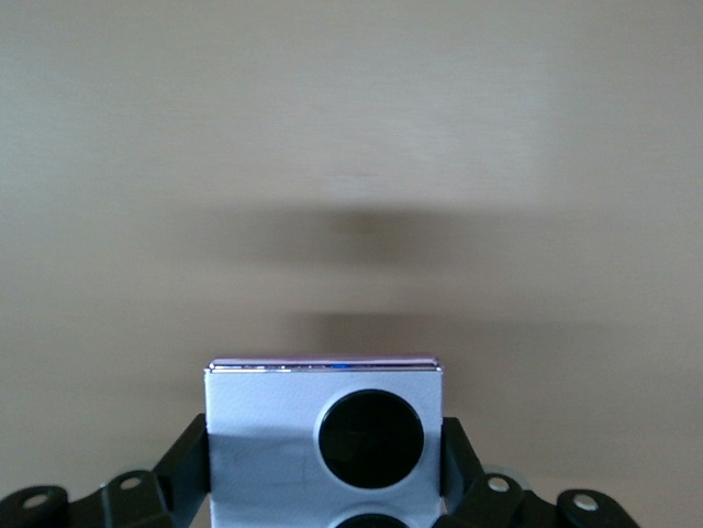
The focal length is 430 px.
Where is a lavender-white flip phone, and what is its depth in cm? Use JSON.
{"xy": [325, 440], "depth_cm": 12.9}
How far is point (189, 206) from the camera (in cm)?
22.3
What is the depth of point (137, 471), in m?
0.115
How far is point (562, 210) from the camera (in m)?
0.208
